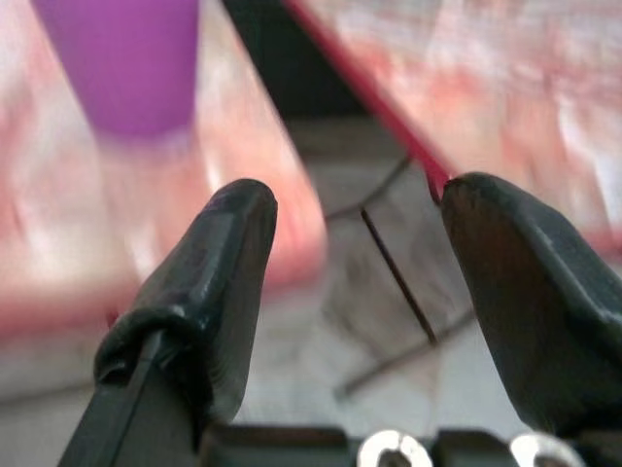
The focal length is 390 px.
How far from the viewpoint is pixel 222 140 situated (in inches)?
7.43

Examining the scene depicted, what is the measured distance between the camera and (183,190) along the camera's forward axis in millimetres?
162

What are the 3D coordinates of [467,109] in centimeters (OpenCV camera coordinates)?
(9.6, -6.9, 23.6)

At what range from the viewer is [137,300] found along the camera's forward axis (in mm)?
60

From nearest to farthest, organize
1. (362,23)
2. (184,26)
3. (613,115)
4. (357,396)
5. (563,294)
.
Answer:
(563,294)
(184,26)
(613,115)
(362,23)
(357,396)

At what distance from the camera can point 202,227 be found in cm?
6.8

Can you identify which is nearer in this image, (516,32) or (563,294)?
(563,294)

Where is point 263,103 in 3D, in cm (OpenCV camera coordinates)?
(-2.5, -6.8, 22.1)

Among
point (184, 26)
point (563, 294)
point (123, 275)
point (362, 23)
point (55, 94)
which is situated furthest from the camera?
point (362, 23)

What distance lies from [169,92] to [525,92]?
0.223 m

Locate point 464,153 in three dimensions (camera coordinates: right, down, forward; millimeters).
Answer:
(84, -38, 210)

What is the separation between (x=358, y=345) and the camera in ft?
3.126

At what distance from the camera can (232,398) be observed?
0.220 ft

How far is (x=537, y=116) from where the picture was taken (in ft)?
0.779

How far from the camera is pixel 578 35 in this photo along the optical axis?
14.57 inches

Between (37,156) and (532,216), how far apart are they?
0.609ft

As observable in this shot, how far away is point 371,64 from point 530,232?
249 mm

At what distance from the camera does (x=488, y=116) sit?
0.232 m

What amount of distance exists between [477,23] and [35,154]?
0.372 m

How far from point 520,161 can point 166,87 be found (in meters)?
0.179

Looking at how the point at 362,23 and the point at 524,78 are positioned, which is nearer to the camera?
the point at 524,78

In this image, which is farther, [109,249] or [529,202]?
[109,249]

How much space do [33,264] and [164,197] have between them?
0.050 m
